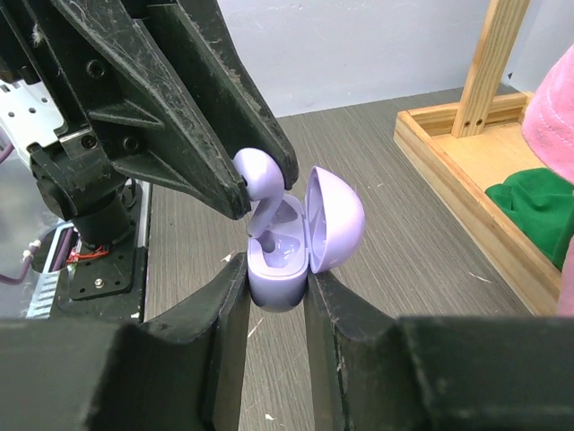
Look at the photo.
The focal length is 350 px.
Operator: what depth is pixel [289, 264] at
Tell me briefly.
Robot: Its depth is about 116 mm.
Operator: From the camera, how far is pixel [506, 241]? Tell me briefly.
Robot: Maybe 373 mm.
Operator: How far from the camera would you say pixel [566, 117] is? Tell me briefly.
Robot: It's about 171 mm away.
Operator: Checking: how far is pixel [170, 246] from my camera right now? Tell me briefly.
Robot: Approximately 455 mm.
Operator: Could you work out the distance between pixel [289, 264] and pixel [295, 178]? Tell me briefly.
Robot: About 28 mm.
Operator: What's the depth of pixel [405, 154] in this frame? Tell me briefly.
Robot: I'd say 559 mm.
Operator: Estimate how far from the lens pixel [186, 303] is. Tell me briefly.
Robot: Depth: 92 mm.
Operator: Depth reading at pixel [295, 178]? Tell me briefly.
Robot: I'd estimate 113 mm.
